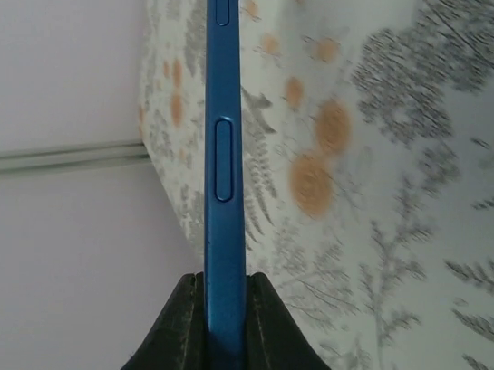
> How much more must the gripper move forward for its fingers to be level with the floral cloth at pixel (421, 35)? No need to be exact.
9 centimetres
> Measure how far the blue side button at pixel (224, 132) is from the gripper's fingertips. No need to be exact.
4 centimetres
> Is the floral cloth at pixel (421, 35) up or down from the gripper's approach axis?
up
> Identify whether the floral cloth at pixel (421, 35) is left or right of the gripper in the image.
right
